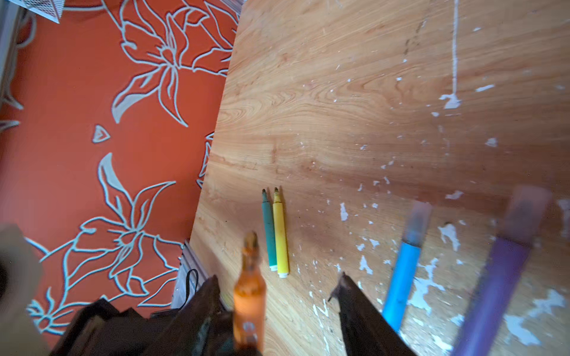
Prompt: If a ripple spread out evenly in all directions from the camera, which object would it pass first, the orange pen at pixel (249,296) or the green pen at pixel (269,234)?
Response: the orange pen

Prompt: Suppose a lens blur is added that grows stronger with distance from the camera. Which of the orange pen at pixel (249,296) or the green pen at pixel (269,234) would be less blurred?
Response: the orange pen

